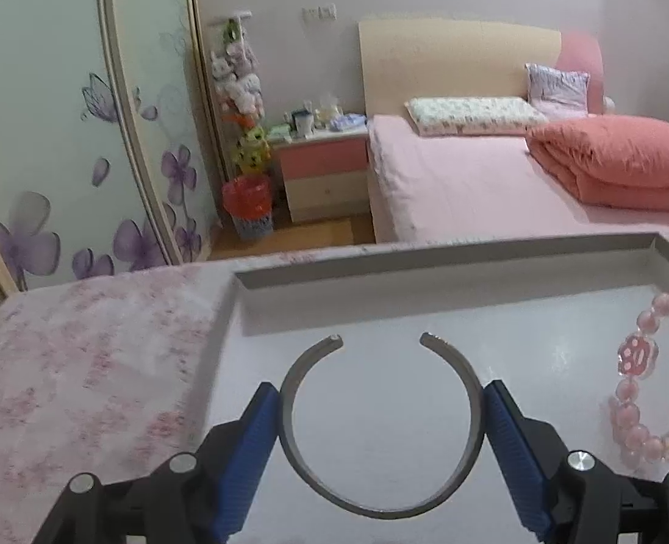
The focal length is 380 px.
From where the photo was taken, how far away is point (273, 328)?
0.777ft

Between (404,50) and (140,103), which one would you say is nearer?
(140,103)

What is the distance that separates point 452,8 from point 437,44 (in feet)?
0.84

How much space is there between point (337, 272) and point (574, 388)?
0.16m

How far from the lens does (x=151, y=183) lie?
4.389ft

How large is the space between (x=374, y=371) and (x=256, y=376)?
67 mm

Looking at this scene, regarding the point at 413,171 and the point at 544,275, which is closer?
the point at 544,275

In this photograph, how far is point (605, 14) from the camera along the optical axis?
1.47m

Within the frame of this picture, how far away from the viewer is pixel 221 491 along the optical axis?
6.6 centimetres

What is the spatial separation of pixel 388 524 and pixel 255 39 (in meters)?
2.20

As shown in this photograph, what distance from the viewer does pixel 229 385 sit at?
0.639 ft

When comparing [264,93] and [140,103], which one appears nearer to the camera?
[140,103]

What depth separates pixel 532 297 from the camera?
0.23 metres

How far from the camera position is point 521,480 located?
0.223 feet

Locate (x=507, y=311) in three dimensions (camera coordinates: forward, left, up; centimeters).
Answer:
(22.0, -11.0, -2.4)

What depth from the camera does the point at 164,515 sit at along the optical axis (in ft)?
0.18

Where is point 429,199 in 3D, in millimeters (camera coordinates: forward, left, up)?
(1080, -278, 218)
